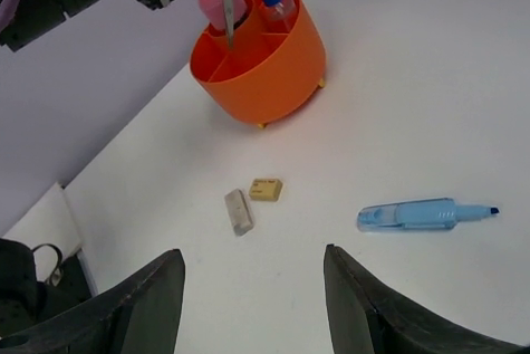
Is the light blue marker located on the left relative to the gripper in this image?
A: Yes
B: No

B

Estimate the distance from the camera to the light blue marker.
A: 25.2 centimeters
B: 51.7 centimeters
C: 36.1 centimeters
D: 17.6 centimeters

C

